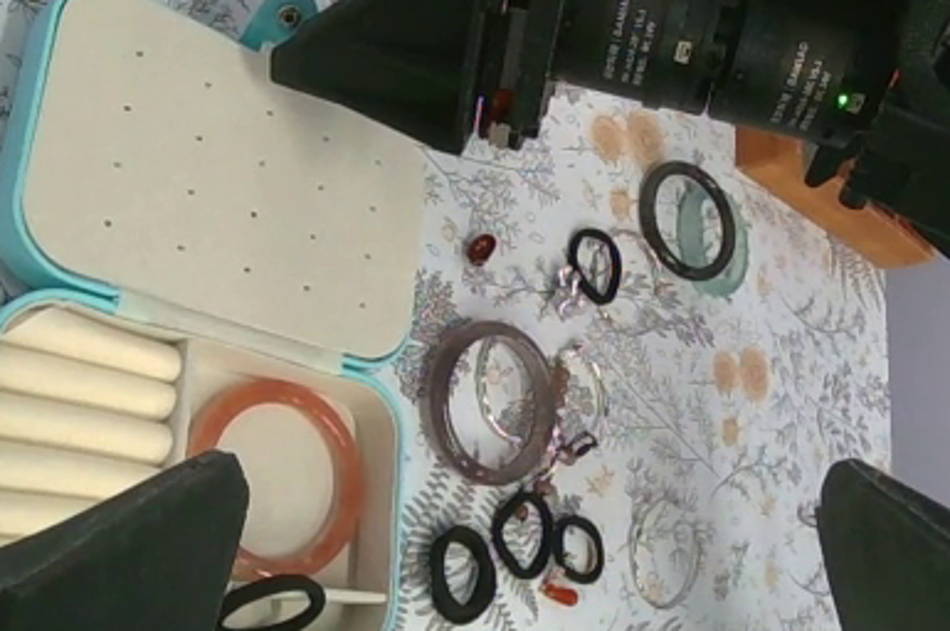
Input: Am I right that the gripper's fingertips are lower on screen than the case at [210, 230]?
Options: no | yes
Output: yes
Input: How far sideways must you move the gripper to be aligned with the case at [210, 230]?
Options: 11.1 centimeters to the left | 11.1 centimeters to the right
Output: 11.1 centimeters to the left
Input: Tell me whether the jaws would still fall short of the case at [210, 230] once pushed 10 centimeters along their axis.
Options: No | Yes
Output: Yes
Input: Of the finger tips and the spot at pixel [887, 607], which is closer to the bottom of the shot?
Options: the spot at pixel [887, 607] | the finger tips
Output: the spot at pixel [887, 607]
